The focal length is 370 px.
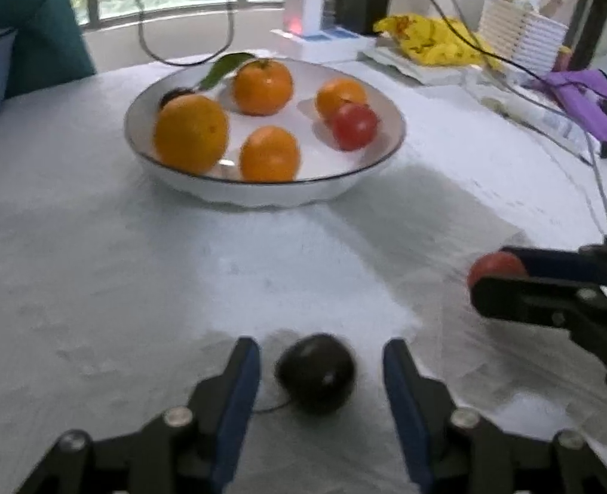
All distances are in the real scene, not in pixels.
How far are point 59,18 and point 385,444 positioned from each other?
41.5 cm

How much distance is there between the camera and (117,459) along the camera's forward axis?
6.4cm

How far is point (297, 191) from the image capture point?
16.8cm

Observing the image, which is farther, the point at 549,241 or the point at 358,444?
the point at 549,241

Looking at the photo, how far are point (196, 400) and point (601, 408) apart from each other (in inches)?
7.20

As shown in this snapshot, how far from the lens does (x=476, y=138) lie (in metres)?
0.281

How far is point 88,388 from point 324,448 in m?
0.090

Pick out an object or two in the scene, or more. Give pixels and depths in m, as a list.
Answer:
- dark plum [315, 372]: 0.112 m

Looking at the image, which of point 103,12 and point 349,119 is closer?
point 349,119

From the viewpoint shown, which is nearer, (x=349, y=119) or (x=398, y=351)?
(x=398, y=351)

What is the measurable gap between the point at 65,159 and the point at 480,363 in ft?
0.893

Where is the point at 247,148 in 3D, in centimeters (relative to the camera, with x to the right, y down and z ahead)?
(-2.8, -4.9, 17.7)

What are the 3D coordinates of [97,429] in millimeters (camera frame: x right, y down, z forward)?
(-75, 64, 104)

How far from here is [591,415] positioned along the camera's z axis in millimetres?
120

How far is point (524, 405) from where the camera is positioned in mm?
126

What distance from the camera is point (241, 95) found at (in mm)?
234

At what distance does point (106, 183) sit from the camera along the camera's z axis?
0.194 m

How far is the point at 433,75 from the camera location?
337 mm
